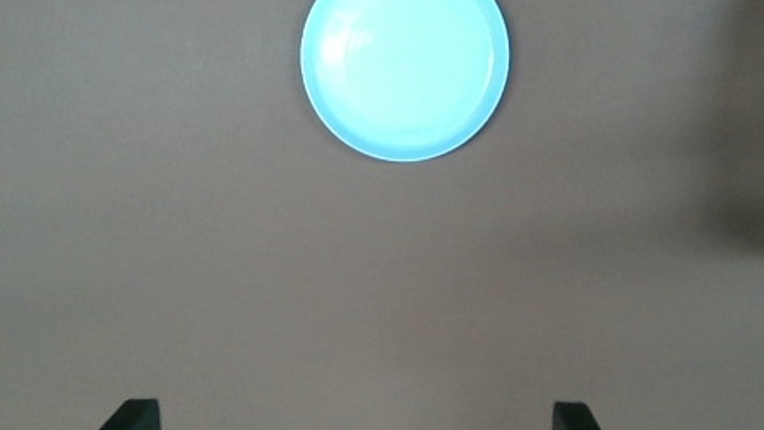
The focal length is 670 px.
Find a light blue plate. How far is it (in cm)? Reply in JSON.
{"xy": [405, 45], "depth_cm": 59.6}
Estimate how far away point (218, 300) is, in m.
0.66
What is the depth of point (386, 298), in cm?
64.4
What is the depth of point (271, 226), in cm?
64.0
